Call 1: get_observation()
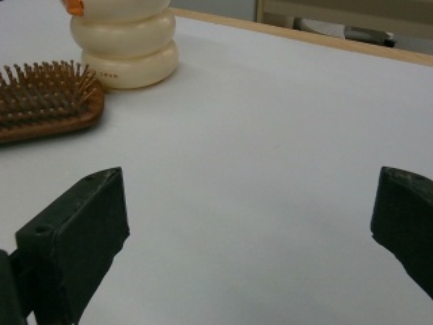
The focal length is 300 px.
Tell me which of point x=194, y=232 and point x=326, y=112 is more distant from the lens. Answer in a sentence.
In terms of distance to the camera, between point x=194, y=232 and point x=326, y=112 the larger belongs to point x=326, y=112.
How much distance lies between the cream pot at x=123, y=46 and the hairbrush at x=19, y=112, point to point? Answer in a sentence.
The distance from the cream pot at x=123, y=46 to the hairbrush at x=19, y=112 is 10.4 centimeters.
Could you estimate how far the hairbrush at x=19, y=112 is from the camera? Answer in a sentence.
Measured from the camera, the hairbrush at x=19, y=112 is 24.1 centimeters away.
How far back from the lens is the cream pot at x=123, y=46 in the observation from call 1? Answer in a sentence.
Measured from the camera, the cream pot at x=123, y=46 in the observation from call 1 is 27.1 centimeters away.
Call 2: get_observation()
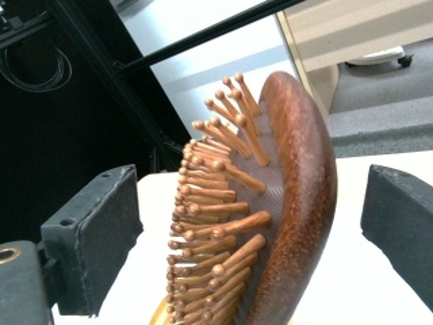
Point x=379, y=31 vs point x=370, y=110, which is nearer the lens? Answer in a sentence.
Weighing point x=379, y=31 against point x=370, y=110 for camera distance, the nearer is point x=379, y=31.
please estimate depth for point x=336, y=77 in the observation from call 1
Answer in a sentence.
Point x=336, y=77 in the observation from call 1 has a depth from the camera of 31.8 centimeters.
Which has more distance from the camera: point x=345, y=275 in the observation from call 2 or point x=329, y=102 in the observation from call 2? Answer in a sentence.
Of point x=329, y=102 in the observation from call 2 and point x=345, y=275 in the observation from call 2, the more distant from the viewpoint is point x=329, y=102 in the observation from call 2.
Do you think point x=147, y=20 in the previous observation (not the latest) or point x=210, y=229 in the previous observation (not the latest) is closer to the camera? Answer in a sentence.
Of point x=147, y=20 in the previous observation (not the latest) and point x=210, y=229 in the previous observation (not the latest), nearest the camera position is point x=210, y=229 in the previous observation (not the latest).
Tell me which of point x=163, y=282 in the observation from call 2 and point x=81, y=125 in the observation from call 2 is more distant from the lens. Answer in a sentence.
As for point x=163, y=282 in the observation from call 2 and point x=81, y=125 in the observation from call 2, the farther away is point x=81, y=125 in the observation from call 2.
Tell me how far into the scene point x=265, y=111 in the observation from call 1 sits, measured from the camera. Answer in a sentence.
From the lens, point x=265, y=111 in the observation from call 1 is about 27.2 centimeters away.
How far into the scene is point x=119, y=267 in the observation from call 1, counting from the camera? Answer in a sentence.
The distance between the lens and point x=119, y=267 in the observation from call 1 is 16.4 centimeters.
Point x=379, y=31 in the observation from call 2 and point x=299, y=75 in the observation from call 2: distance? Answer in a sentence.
The estimated distance from point x=299, y=75 in the observation from call 2 to point x=379, y=31 in the observation from call 2 is 34.4 centimeters.
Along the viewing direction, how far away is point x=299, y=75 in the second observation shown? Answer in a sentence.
From the lens, point x=299, y=75 in the second observation shown is about 131.0 centimeters away.
